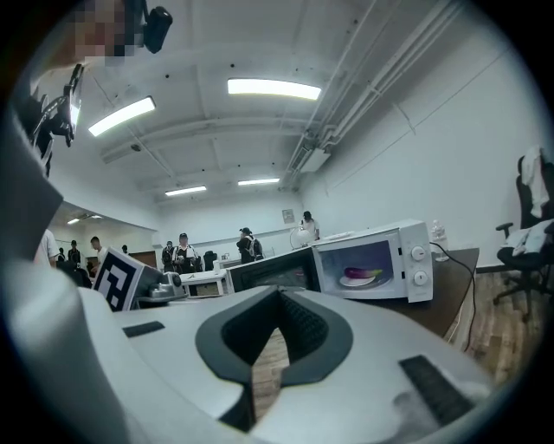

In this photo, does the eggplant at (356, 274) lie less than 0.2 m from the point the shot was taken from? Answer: No.
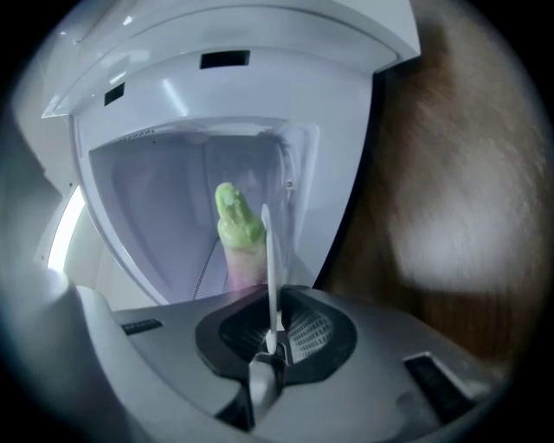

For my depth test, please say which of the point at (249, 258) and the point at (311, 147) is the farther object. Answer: The point at (249, 258).
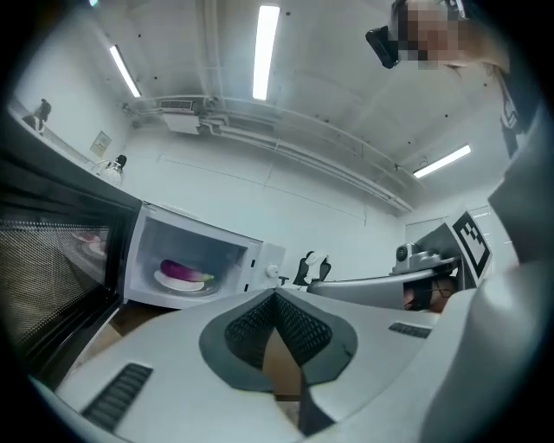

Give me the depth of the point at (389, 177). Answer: 2.79 m.
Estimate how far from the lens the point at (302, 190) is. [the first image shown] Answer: 4.84 m.
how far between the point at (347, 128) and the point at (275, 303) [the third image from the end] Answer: 2.86 m.
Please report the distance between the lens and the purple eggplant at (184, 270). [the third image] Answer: 0.33 m.
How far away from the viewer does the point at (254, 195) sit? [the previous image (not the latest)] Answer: 0.35 m.
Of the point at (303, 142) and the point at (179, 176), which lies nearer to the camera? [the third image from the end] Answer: The point at (303, 142).
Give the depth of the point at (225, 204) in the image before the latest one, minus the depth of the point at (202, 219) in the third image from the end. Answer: -4.04 m.
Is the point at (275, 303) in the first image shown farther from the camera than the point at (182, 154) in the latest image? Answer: No.
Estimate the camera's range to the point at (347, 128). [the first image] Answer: 1.97 m.
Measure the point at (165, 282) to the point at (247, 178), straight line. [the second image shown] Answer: 0.28 m.
